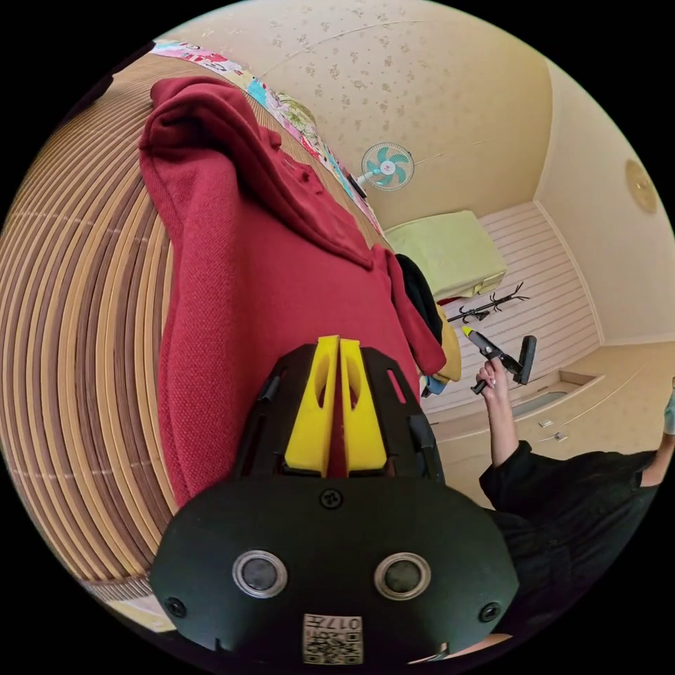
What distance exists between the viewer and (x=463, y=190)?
1.850m

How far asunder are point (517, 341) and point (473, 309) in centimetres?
83.7

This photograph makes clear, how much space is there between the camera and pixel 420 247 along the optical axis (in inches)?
92.30

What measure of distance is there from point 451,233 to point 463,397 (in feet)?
7.817

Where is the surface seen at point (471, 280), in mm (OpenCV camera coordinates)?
(1697, -812, 2173)

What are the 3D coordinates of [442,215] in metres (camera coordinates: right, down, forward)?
(1.428, -1.797, 2.223)

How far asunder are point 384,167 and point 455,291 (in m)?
1.792

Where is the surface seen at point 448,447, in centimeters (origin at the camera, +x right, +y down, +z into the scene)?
(127.8, 123.5, 195.2)

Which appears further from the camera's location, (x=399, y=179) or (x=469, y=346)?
(x=469, y=346)

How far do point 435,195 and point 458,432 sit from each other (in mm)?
3065

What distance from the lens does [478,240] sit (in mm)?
2105

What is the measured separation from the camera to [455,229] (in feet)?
7.175

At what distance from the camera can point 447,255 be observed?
2.239 metres

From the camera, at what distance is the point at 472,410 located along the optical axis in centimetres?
242.1

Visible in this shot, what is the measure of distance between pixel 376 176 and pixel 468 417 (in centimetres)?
312.2

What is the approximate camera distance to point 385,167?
1276mm

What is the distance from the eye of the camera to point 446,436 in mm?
2171

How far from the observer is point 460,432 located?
2.110 m

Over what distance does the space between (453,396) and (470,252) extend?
209.4 centimetres
